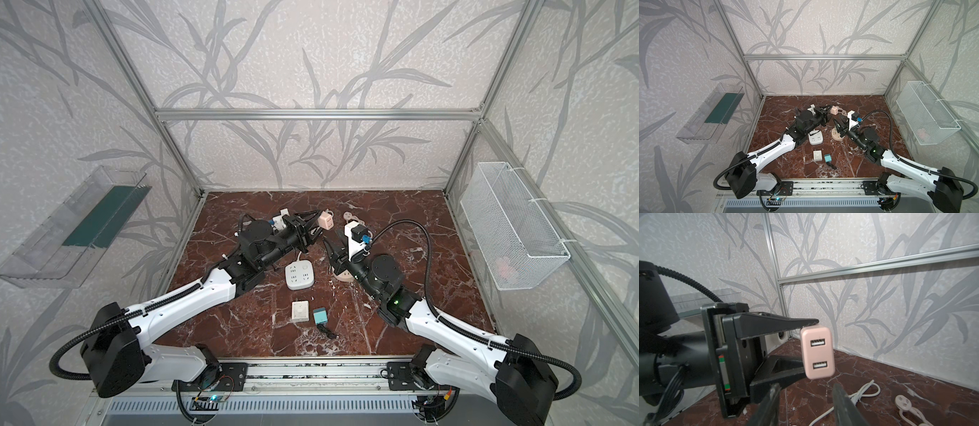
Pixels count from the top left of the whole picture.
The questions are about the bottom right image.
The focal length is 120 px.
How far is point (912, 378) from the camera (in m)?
0.439
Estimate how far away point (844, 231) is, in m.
0.497
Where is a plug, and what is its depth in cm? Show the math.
Pixel: (817, 353)
Endpoints: (802, 353), (833, 350)
Span in the image = √((833 − 802)² + (353 − 350)²) = 31 px
Physical span ≈ 2.6 cm
Depth = focal length × physical span ÷ span in the image = 120 × 2.6 ÷ 31 = 10.1 cm
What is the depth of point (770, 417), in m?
0.071
